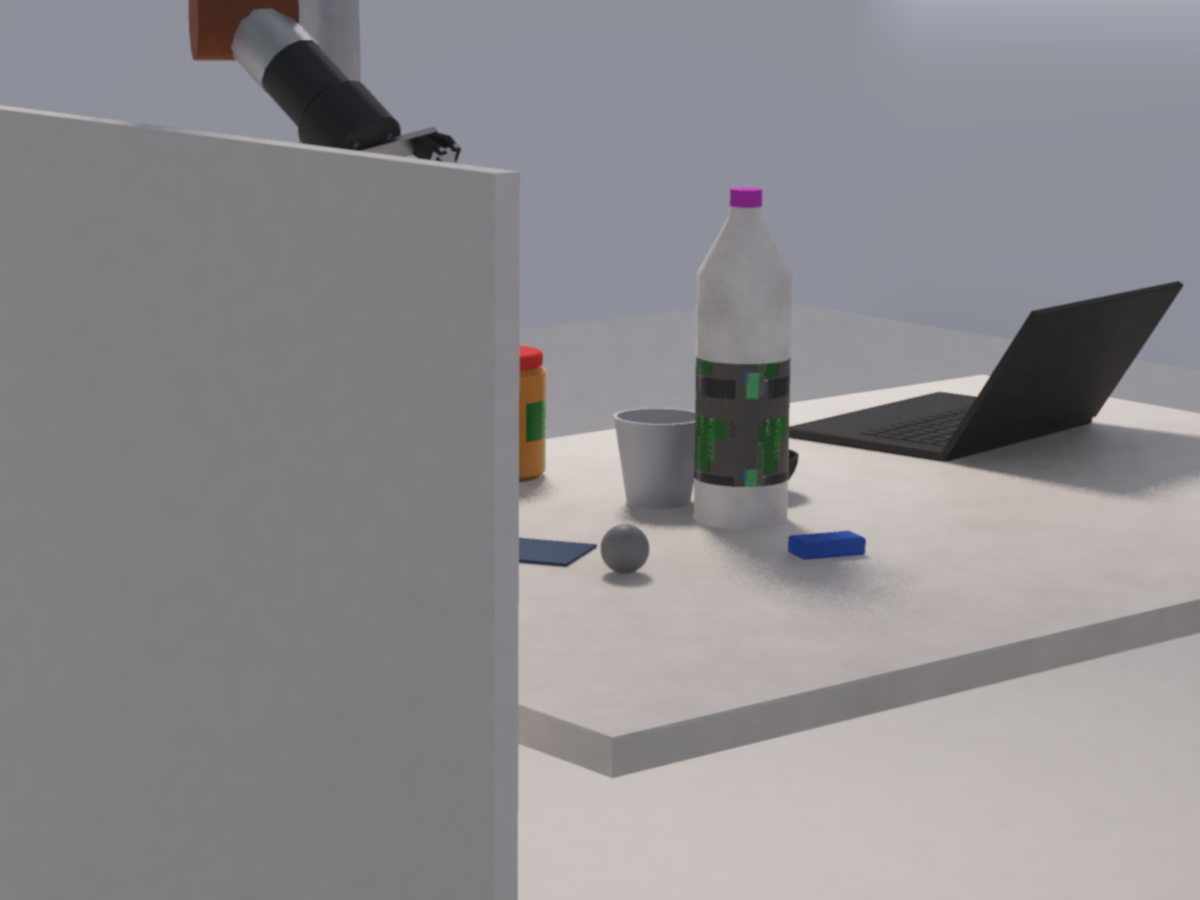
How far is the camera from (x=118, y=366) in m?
2.251

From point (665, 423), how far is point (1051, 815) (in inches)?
56.81

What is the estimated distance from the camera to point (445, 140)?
2.300 m

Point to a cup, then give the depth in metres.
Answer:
(656,456), 2.735 metres

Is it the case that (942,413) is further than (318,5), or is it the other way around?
(942,413)

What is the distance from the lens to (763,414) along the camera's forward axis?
265.1 centimetres

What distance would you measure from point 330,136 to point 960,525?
2.529ft

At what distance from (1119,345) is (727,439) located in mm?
645

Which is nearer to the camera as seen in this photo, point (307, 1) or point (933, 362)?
point (307, 1)

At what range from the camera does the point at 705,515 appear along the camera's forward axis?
8.799ft

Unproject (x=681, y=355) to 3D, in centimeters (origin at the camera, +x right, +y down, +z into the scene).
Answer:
(22.5, -26.1, 795.1)

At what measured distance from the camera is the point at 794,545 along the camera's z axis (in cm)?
256.2

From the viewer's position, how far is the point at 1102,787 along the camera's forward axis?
4149 millimetres

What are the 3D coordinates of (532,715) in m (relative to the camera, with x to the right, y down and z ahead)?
(-0.049, 0.191, 2.078)

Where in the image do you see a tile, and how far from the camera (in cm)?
[552, 551], 255.9 cm

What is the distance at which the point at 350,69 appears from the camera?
2.589m

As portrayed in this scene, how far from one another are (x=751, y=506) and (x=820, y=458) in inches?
13.89

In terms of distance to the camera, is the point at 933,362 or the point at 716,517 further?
the point at 933,362

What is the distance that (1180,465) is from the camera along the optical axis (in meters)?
2.981
